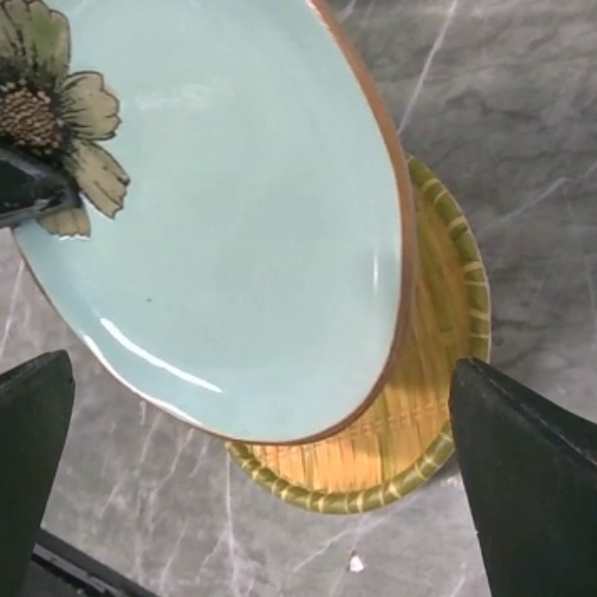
closer to the fingertips — the brown ribbed plate @ (x=376, y=460) or the pale green flowered plate @ (x=160, y=56)? -> pale green flowered plate
In camera-relative terms, what left/right, up/down and forward/back movement carries the pale green flowered plate @ (x=160, y=56) to the position of the flower @ (x=56, y=114)? [m] Use signs: + is right and down and forward. -> (-0.049, +0.007, +0.045)
